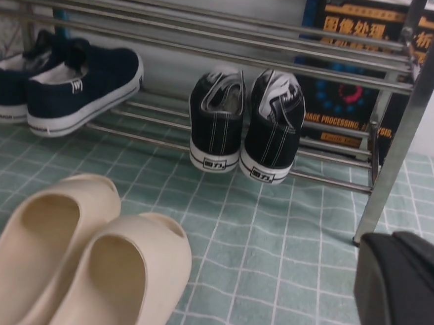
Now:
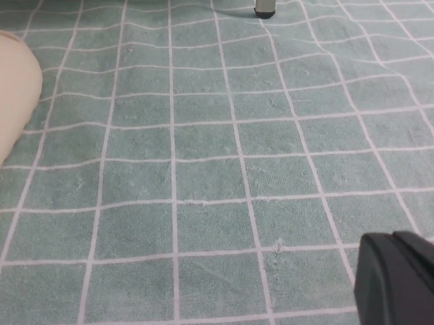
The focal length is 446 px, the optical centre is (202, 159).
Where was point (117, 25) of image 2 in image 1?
[247, 225]
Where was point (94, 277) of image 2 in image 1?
out of view
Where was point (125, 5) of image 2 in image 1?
[256, 205]
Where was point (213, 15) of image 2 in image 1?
[319, 235]
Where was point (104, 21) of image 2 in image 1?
[239, 218]
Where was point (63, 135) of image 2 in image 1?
[196, 320]
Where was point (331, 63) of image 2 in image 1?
hidden
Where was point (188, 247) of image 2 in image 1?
out of view
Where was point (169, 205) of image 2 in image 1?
out of view
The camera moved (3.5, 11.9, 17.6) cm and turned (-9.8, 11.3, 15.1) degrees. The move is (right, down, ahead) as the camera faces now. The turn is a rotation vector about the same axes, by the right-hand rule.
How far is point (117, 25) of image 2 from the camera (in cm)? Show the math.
Match in image 1: (247, 225)
Lens distortion: small
Corrected for the turn = (247, 225) rotated by (9.8, -11.3, -15.1) degrees = (165, 147)
Parallax in y = 147 - 25 = 122 px
Pixels from centre = 147 - 159 = -12 px
Depth = (focal length * move down - pixels from centre * move ahead) / parallax = (446 * 11.9 - (-12) * 17.6) / 122 = (5307.4 - (-211.2)) / 122 = 5518.6 / 122 = 45.2 cm
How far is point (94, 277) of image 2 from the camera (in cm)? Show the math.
Match in image 1: out of view, so can't triangulate
Depth ~ 25.0 cm
